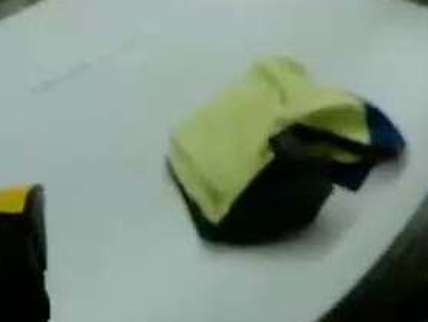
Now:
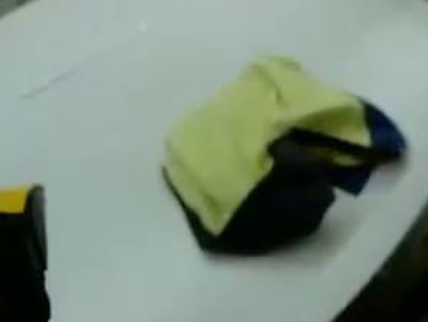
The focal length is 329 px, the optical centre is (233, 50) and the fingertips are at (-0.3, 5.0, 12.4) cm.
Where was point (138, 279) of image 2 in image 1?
[137, 267]
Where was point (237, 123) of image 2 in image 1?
[239, 118]
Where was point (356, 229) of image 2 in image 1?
[353, 224]
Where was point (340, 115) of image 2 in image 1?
[341, 113]
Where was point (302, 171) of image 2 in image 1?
[301, 165]
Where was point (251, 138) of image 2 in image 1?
[252, 133]
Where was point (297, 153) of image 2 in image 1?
[297, 148]
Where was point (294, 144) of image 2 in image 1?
[294, 139]
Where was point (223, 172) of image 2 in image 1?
[224, 165]
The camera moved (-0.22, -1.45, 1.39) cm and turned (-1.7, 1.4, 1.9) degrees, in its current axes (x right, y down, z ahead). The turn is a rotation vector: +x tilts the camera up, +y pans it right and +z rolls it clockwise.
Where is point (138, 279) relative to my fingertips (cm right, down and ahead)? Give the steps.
Match in image 1: (137, 267)
Lens distortion: too large to triangulate
Estimated depth ≈ 25.1 cm
Right of the camera ≈ -9.2 cm
Down from the camera ≈ 22.0 cm
Offset = (right, down, depth) - fingertips = (-9.2, 22.0, 25.1) - (-0.3, 5.0, 12.4) = (-8.9, 17.0, 12.7) cm
Between the fingers? no
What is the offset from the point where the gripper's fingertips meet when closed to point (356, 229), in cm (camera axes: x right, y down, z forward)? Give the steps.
Match in image 1: (353, 224)
Lens distortion: too large to triangulate
Estimated depth ≈ 26.8 cm
Right of the camera ≈ 11.9 cm
Down from the camera ≈ 17.3 cm
Offset = (right, down, depth) - fingertips = (11.9, 17.3, 26.8) - (-0.3, 5.0, 12.4) = (12.2, 12.3, 14.4) cm
Between the fingers? no
